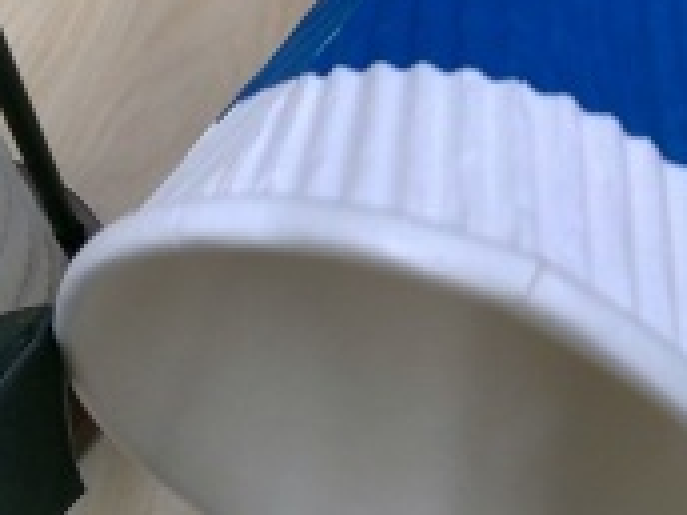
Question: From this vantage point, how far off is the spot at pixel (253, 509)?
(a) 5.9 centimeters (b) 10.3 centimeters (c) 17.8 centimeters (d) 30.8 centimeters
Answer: (b)

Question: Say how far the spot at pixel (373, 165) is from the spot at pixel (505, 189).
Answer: 0.9 centimeters

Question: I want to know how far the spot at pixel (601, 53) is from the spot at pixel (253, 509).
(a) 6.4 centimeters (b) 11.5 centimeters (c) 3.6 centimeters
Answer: (a)

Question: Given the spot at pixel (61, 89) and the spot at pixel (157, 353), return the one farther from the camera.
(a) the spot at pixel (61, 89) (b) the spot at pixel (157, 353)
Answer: (a)

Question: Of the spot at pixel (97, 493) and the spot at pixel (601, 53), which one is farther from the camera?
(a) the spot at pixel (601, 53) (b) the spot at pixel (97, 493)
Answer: (b)

